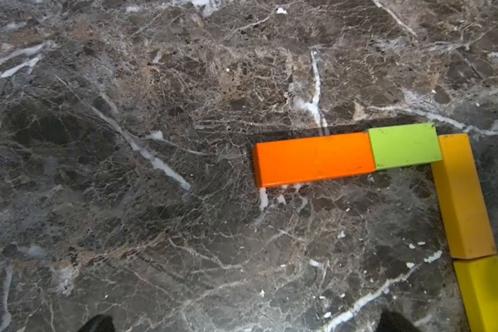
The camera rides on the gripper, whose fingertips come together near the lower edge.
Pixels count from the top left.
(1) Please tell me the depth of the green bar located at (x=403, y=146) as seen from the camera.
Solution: around 226 mm
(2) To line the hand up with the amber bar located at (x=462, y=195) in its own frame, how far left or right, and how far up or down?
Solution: right by 172 mm / down by 38 mm
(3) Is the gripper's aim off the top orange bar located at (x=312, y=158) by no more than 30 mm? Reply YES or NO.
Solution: NO
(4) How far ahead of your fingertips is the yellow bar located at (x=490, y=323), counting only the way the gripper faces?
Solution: around 77 mm
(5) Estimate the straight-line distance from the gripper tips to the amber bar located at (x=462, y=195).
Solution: around 219 mm
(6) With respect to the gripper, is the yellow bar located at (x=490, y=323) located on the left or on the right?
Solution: right
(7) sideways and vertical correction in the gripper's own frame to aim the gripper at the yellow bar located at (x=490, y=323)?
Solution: right by 181 mm / down by 107 mm
